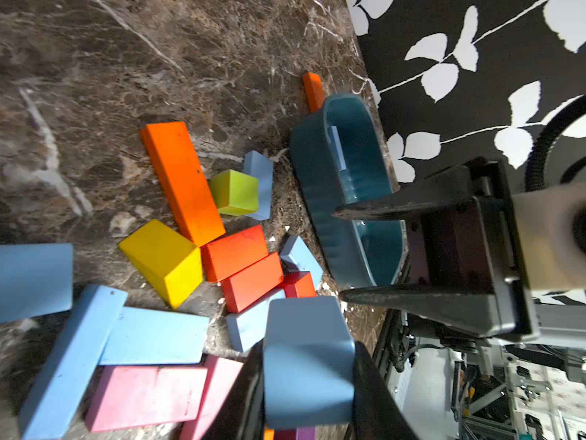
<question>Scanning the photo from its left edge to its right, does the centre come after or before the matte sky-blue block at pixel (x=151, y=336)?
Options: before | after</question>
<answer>after</answer>
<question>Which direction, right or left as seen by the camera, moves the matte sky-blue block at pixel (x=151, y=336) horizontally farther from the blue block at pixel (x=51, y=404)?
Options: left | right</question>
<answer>right</answer>
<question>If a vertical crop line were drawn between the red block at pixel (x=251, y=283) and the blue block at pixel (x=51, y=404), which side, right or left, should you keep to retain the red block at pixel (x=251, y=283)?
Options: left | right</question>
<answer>right</answer>
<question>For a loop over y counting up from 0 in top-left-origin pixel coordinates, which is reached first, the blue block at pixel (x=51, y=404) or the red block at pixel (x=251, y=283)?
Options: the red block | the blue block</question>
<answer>the red block</answer>
